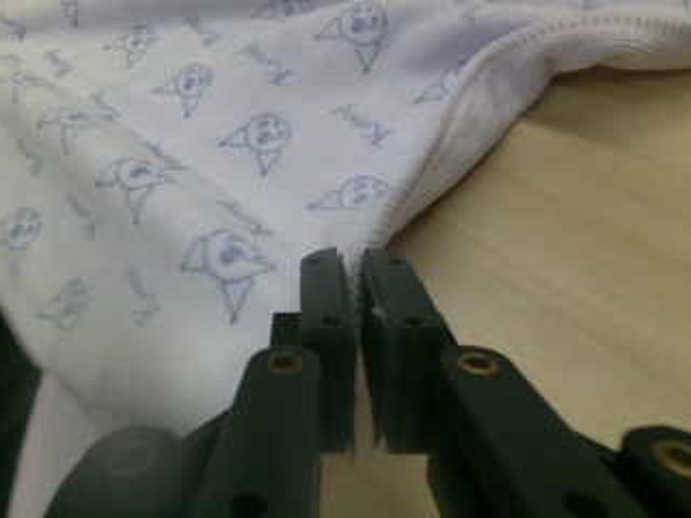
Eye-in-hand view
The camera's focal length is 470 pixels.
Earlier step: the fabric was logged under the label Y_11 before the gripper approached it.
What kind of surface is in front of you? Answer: It is a light-coloured surface with a wood grain look.
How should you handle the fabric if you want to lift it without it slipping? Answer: Pinch the edge firmly and lift slowly.
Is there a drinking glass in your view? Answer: No, there is no drinking glass in view.
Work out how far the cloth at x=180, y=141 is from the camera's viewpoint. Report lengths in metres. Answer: Along the camera's viewing axis, the cloth at x=180, y=141 is 0.205 meters out.
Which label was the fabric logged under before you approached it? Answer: The fabric was logged under the label Y_11.
